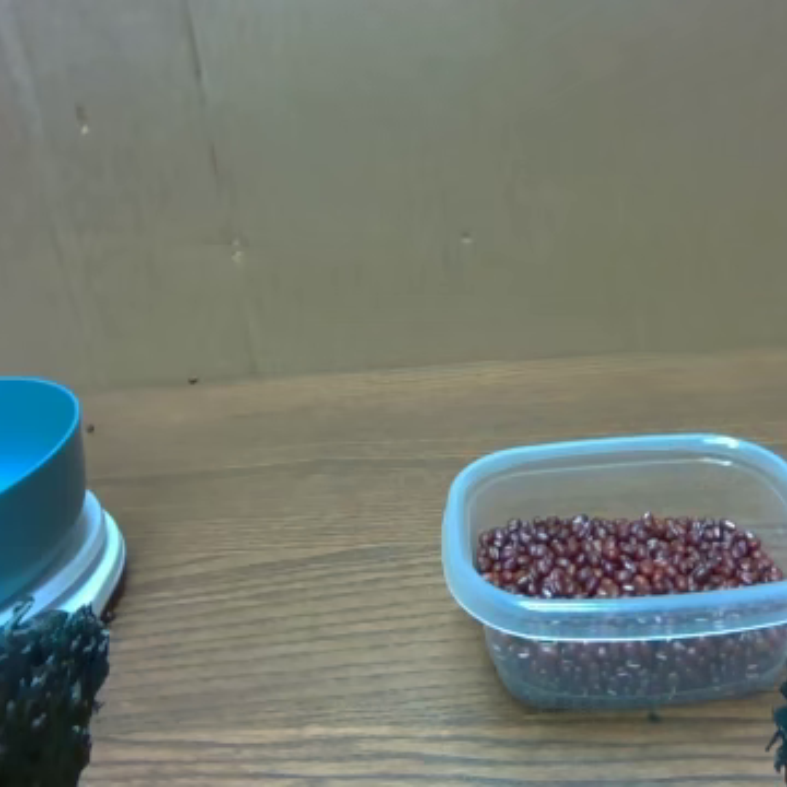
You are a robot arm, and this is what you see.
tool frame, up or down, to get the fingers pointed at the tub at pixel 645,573 Down
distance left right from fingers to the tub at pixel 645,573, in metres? Right 0.082m
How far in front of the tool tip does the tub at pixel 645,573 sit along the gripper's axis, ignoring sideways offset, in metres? 0.175m
